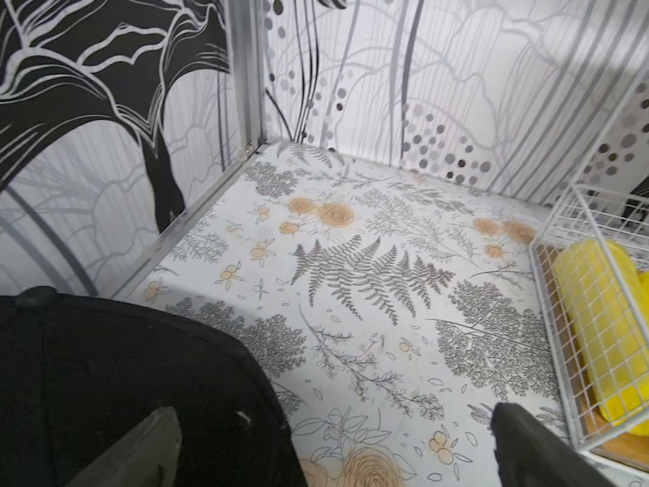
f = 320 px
Question: please estimate depth for the black rounded bulk near (39, 394)
Answer: Around 12.5 centimeters.

Question: How far is the surface at (508, 68) from where the picture was taken?
Answer: It's roughly 36.7 centimeters from the lens.

Question: Tell me the distance from the viewpoint to the surface at (431, 252).
Answer: Roughly 33.9 centimeters from the viewpoint.

Question: the depth at the surface at (566, 64)?
Answer: The depth is 34.9 centimeters.

Question: What is the Euclidean distance between the black rounded bulk near (39, 394) and the surface at (423, 123)?
Answer: My estimate is 43.6 centimeters.

Question: What's the camera depth reading for the surface at (423, 123)?
Answer: Estimated at 42.9 centimeters.

Question: Roughly how far is the surface at (566, 64) from the surface at (508, 68) in the actual scene?
Answer: ~5.7 centimeters

